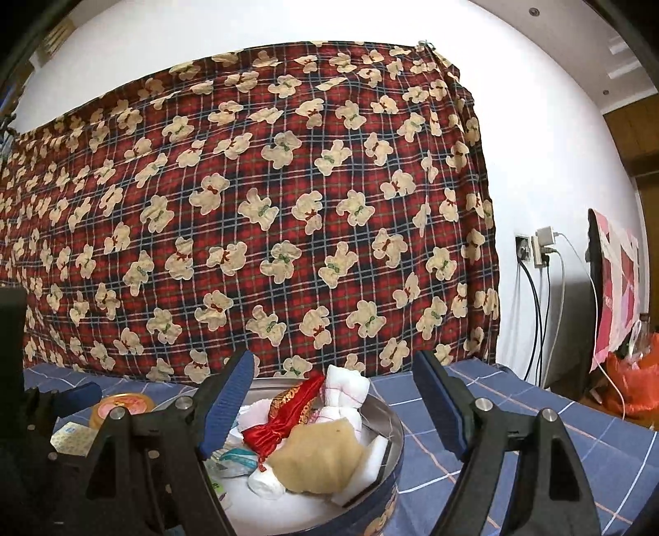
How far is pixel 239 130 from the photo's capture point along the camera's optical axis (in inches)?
16.02

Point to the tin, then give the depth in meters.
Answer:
[393,486], 0.142 meters

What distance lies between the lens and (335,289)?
18.45 inches

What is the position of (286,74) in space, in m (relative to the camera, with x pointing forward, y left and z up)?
(0.431, 0.106, 0.484)

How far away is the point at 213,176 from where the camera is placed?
0.393 m

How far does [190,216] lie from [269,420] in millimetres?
360

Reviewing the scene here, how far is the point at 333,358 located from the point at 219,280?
256mm

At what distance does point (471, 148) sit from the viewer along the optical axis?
19.15 inches

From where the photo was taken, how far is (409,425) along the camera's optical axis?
30.1cm

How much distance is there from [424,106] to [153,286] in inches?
27.79

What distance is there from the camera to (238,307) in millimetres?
427

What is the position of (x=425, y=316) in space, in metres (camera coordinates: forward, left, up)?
(0.499, -0.193, -0.067)

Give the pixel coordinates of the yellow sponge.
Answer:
[319, 457]

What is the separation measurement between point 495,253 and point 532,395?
337 millimetres

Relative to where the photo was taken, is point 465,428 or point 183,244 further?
point 183,244

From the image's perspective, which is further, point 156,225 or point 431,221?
point 431,221

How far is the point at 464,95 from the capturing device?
459mm

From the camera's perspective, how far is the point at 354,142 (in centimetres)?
46.5

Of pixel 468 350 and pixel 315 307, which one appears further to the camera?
pixel 468 350
